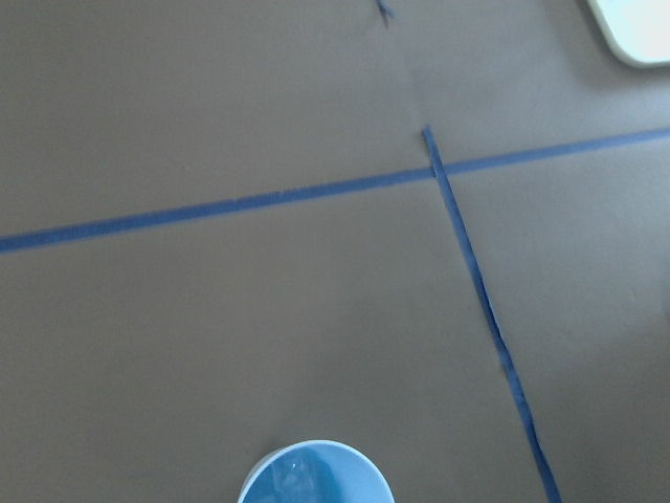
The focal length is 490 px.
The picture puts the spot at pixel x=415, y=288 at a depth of 36.0 cm.
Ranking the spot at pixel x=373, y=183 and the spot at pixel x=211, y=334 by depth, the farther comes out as the spot at pixel x=373, y=183.
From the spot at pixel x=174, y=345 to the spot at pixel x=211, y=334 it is 2.4 cm.
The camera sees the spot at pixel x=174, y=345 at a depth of 30.6 cm.
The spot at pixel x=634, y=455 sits 36.9 cm from the camera.
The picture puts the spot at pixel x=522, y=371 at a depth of 36.5 cm.
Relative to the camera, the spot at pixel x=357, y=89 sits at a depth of 39.6 cm.
